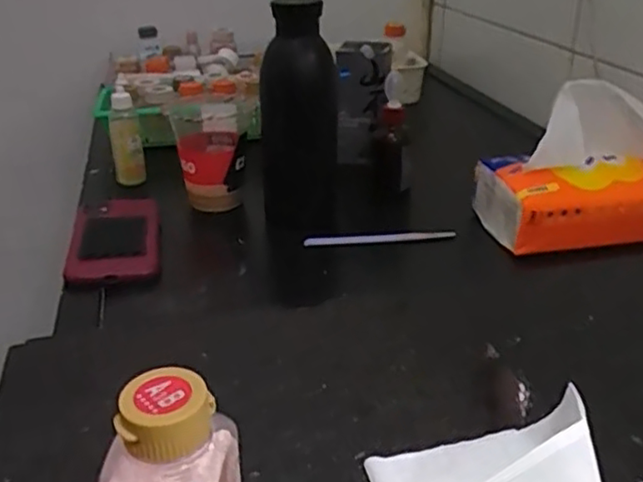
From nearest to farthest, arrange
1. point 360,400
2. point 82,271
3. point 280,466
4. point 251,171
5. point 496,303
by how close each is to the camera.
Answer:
1. point 280,466
2. point 360,400
3. point 496,303
4. point 82,271
5. point 251,171

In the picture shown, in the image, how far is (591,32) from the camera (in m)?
0.778

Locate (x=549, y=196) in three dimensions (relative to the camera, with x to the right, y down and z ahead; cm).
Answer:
(19.6, -3.9, 57.5)

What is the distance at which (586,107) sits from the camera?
58.1 centimetres

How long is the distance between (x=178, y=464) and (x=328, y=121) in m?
0.463

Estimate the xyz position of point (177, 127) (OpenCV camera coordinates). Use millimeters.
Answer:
(-143, -113, 658)

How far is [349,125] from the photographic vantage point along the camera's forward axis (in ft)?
2.459

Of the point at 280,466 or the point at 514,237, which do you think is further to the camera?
the point at 514,237

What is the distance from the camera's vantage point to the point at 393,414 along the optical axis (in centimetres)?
31.7

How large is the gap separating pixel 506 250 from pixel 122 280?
33.2 centimetres

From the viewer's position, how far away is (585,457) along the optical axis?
9.16 inches

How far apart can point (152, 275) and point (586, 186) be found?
1.253ft

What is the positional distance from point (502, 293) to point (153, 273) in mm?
291

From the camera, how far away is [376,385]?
335 millimetres

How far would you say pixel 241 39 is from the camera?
3.606 feet

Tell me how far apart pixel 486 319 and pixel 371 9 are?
2.688ft

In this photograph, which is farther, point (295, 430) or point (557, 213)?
point (557, 213)

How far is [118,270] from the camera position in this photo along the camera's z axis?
0.566 metres

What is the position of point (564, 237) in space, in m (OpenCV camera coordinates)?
(0.212, -0.003, 0.584)

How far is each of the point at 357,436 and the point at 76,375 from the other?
16.2 centimetres

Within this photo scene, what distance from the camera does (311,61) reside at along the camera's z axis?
1.890ft

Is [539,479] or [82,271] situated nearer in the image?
[539,479]

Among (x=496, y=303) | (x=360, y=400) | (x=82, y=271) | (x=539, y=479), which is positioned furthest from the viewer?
(x=82, y=271)
